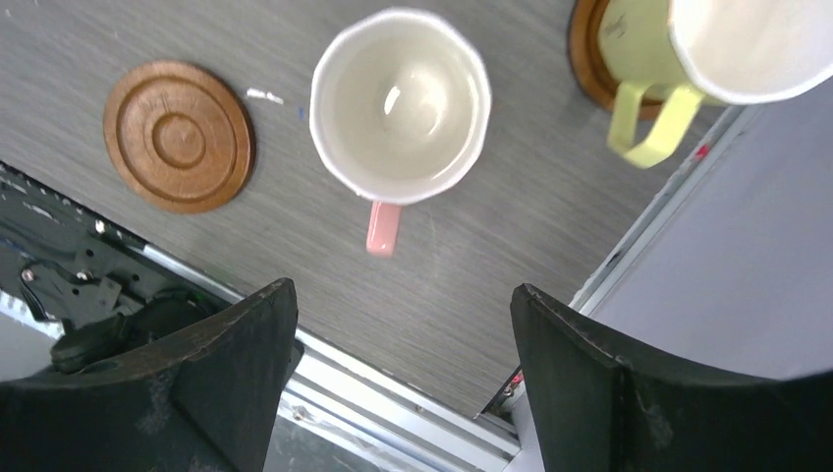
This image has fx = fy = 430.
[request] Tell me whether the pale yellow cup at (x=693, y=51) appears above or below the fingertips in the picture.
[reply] above
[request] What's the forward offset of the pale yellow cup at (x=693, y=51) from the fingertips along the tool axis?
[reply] 9.6 cm
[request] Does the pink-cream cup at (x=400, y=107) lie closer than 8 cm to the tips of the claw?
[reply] no
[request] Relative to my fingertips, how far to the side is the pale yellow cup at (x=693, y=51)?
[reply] right 12.4 cm
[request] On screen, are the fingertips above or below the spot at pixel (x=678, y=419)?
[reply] above
